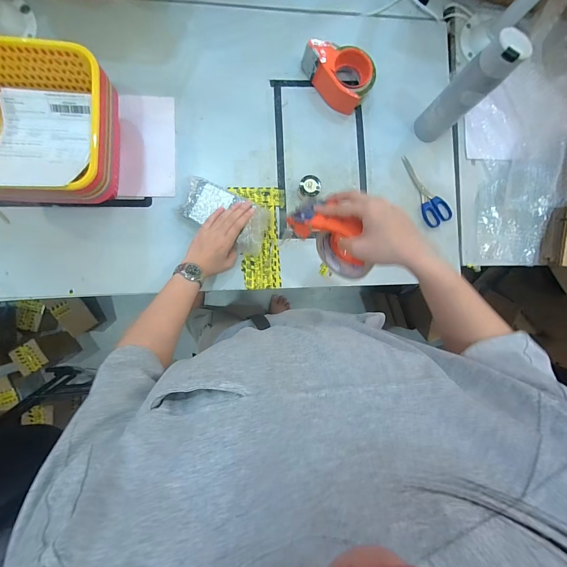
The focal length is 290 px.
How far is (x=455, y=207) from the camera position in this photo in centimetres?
64.7

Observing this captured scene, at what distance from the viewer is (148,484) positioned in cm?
18.8

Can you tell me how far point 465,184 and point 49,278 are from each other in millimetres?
897

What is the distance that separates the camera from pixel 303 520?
0.152 meters

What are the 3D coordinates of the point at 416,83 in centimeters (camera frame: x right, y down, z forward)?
(30.3, -45.4, 65.0)

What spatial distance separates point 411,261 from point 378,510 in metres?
0.251

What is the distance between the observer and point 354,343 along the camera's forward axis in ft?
0.931

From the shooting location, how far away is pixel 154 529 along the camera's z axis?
165 mm

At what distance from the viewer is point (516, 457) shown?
17.6cm

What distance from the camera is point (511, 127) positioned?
2.116ft

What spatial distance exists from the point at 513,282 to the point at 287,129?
1.272 m

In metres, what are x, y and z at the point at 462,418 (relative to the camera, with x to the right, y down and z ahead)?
(0.127, 0.095, 0.202)

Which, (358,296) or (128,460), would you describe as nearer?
(128,460)

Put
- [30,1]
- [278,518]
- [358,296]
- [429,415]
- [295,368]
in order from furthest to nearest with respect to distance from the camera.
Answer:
1. [358,296]
2. [30,1]
3. [295,368]
4. [429,415]
5. [278,518]

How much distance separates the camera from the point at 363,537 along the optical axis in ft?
0.458

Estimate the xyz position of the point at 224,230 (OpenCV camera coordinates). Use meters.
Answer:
(-0.108, -0.095, 0.519)

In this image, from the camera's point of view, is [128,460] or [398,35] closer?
[128,460]

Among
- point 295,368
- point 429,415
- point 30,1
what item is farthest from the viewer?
point 30,1

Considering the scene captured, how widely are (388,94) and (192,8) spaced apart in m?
0.467

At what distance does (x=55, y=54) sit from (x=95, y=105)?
0.373ft

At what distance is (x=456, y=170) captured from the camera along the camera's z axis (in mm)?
652

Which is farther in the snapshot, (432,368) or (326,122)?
(326,122)

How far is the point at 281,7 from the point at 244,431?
2.740ft
